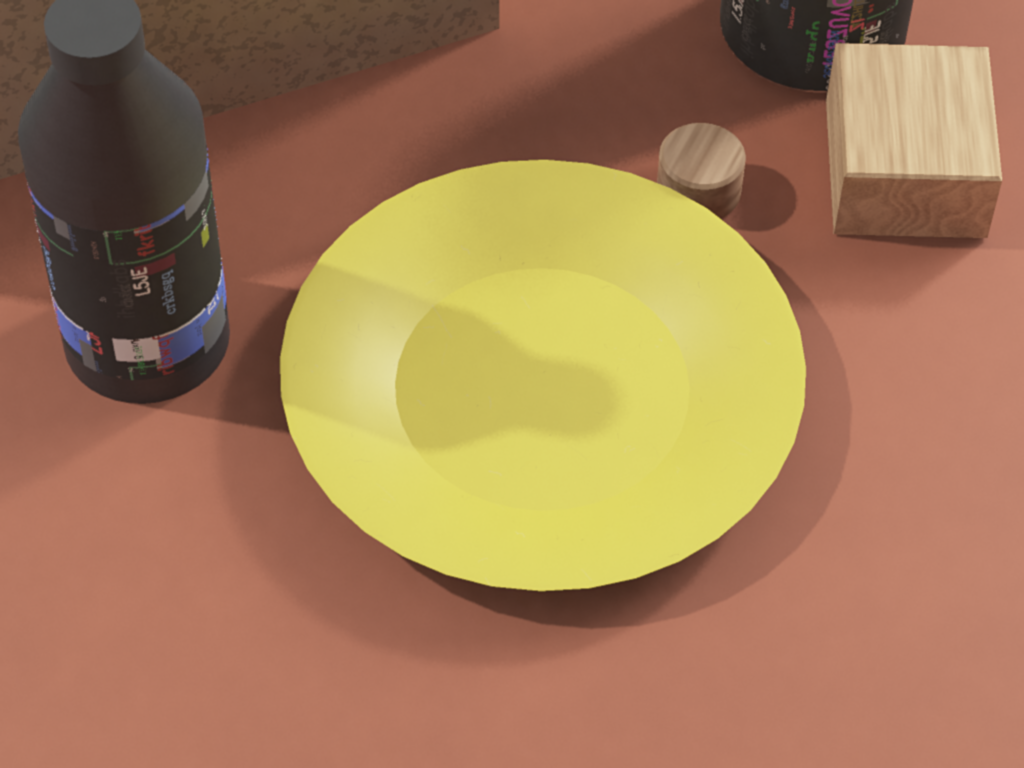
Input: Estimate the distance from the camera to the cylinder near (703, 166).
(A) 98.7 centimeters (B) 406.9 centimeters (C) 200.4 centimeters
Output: (A)
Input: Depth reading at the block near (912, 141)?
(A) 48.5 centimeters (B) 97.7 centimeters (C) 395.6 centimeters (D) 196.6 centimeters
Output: (B)
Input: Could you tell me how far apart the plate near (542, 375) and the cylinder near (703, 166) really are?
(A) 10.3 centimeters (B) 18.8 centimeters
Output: (A)
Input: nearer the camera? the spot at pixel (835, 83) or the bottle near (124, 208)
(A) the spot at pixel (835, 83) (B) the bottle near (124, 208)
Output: (B)
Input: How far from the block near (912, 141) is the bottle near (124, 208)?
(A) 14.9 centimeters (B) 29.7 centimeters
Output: (B)
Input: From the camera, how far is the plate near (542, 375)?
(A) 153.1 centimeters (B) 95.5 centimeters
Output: (B)
